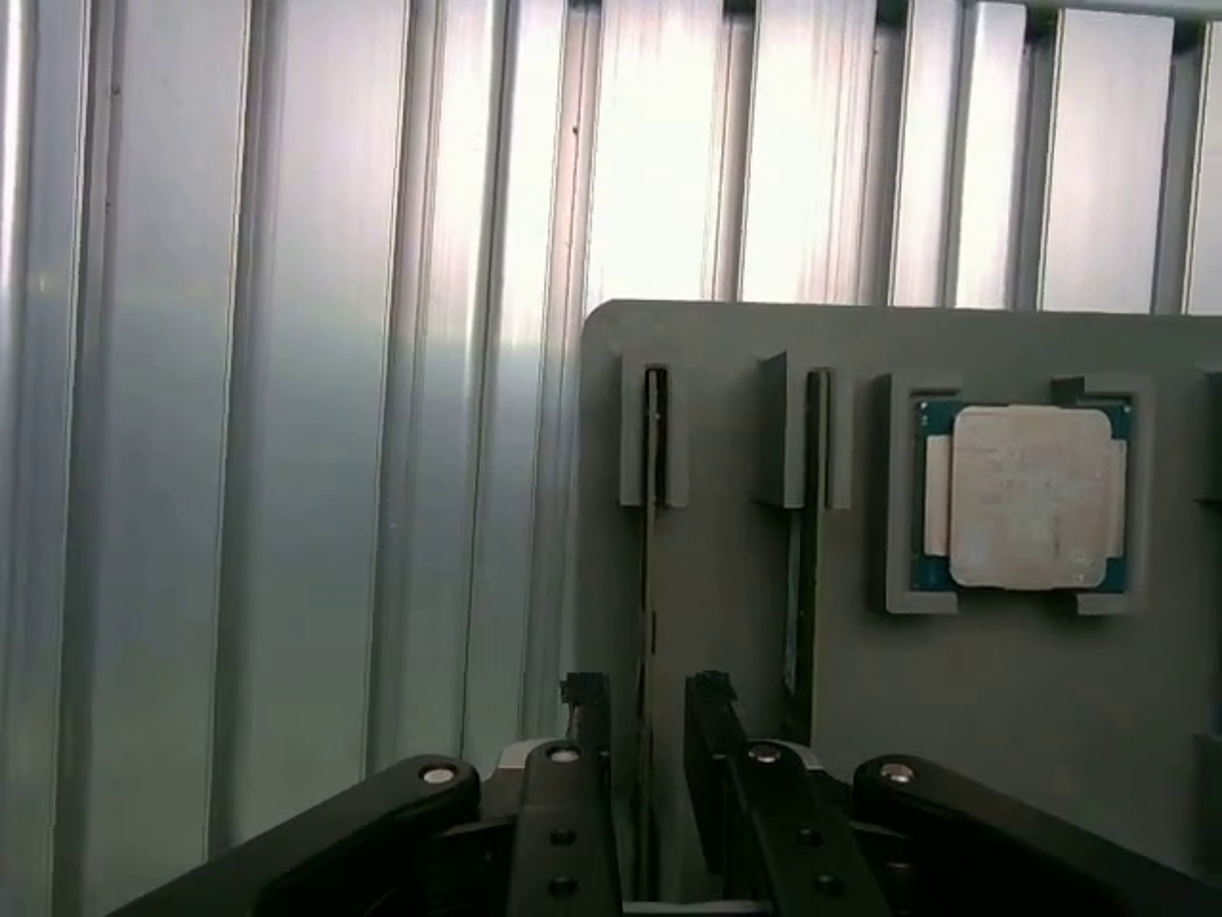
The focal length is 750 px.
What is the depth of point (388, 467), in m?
0.191
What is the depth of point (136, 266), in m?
0.189
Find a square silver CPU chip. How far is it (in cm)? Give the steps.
Pixel: (1037, 472)
Endpoints: (1036, 405), (1036, 589)
Size in the image = 589 - 405 = 184 px
Actual size ≈ 4.4 cm
Depth = focal length · actual size / size in the image = 750 · 4.4 / 184 = 17.9 cm
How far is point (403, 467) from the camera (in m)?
0.191
